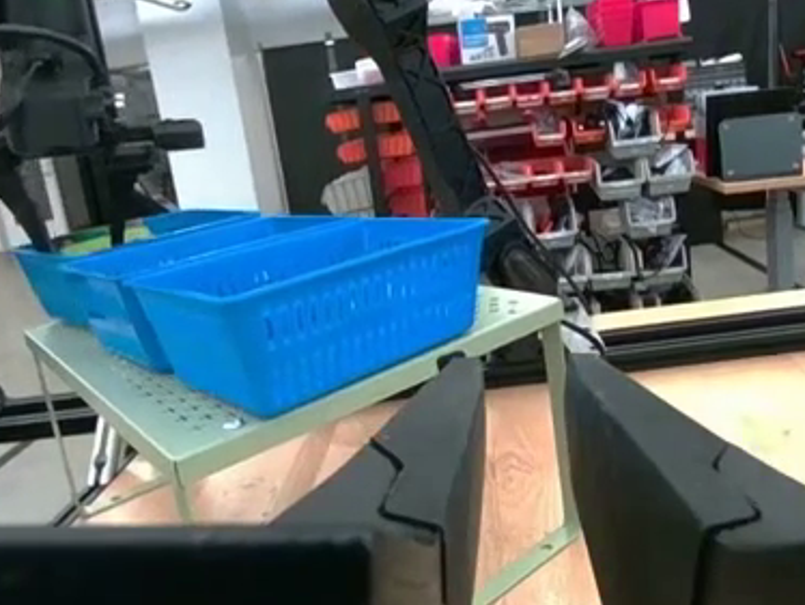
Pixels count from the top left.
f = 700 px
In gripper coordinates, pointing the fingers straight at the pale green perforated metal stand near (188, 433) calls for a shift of 12.2 centimetres to the left and 11.2 centimetres down.
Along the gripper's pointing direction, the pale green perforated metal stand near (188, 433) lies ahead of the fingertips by 15.0 centimetres.
